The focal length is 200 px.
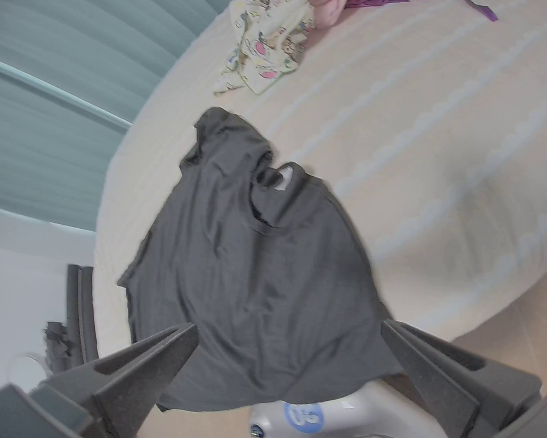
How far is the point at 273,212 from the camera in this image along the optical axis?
243 mm

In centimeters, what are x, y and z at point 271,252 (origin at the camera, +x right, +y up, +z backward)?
(-0.3, -4.0, -23.5)

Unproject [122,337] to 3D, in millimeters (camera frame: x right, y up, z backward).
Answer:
(-488, -371, -494)

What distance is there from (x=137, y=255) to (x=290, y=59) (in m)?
0.56

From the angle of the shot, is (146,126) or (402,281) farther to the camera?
(146,126)

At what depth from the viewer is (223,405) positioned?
0.782 ft

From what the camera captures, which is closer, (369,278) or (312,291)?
(369,278)

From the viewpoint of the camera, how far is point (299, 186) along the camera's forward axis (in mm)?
229

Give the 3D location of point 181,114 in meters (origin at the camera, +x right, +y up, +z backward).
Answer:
(-0.281, 0.317, -0.544)

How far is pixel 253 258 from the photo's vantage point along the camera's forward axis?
24.5 centimetres

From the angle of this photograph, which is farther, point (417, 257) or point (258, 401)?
point (258, 401)

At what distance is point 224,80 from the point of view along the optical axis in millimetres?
379

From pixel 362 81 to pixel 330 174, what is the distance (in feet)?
0.47

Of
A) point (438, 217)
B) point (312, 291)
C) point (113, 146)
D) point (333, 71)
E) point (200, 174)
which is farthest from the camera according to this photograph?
point (113, 146)

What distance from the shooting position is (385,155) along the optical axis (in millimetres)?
187

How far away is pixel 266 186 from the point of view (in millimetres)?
262

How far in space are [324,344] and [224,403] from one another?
21.6 centimetres

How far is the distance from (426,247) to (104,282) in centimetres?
106.5

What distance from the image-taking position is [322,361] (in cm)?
17.0

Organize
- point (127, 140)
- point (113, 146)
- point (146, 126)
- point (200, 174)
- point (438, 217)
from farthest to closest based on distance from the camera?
point (113, 146) → point (127, 140) → point (146, 126) → point (200, 174) → point (438, 217)

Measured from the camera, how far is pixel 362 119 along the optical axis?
21.1 centimetres

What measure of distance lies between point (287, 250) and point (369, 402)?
0.19 metres

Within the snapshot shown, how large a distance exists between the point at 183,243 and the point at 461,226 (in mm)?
395
